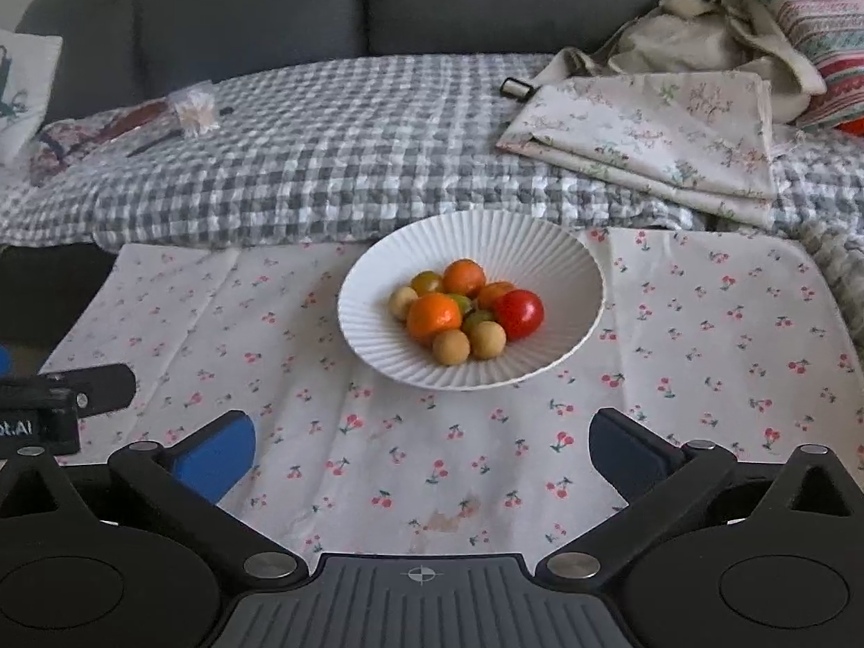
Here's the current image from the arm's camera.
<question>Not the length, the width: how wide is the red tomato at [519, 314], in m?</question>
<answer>about 0.04 meters</answer>
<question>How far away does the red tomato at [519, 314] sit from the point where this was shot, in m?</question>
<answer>about 0.38 meters</answer>
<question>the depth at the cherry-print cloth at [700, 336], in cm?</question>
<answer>about 38 centimeters</answer>
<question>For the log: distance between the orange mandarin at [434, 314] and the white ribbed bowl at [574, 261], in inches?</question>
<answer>about 5 inches</answer>
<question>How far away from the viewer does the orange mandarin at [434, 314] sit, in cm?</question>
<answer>about 38 centimeters</answer>
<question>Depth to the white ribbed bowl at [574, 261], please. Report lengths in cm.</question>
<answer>about 42 centimeters</answer>
